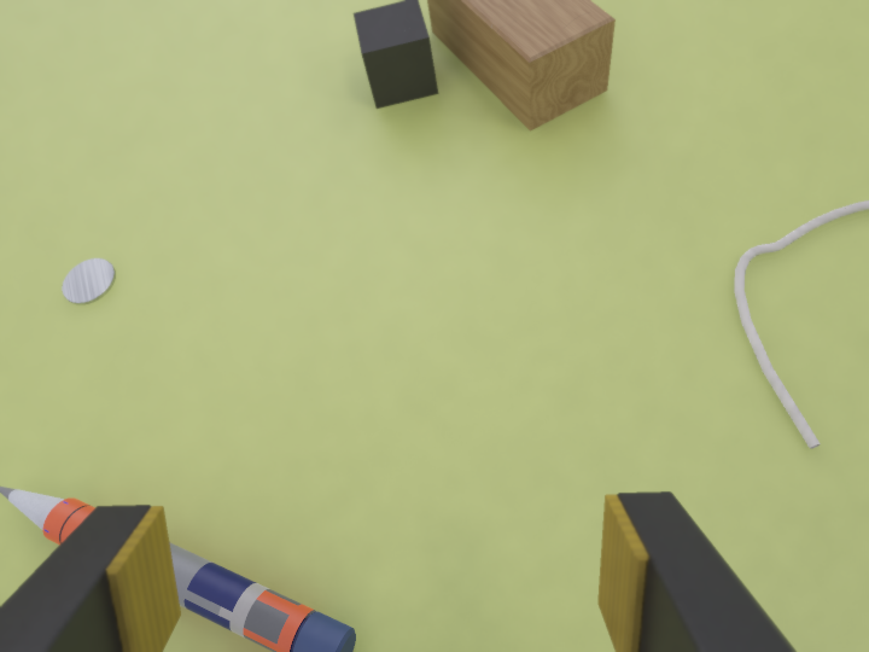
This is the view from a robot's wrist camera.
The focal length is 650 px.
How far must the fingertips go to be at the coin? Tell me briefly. The gap is 8.4 inches.
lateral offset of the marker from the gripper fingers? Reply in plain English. 2.2 inches to the left to line up with the marker.
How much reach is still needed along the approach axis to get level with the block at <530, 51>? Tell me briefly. About 6.8 inches.
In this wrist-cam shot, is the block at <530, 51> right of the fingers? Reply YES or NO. YES
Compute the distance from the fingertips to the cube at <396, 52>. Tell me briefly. Around 8.9 inches to the cube at <396, 52>.
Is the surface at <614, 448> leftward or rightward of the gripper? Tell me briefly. Right, I think.
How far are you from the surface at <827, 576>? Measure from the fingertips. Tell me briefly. roughly 5.4 inches
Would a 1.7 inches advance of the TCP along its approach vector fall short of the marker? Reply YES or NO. YES
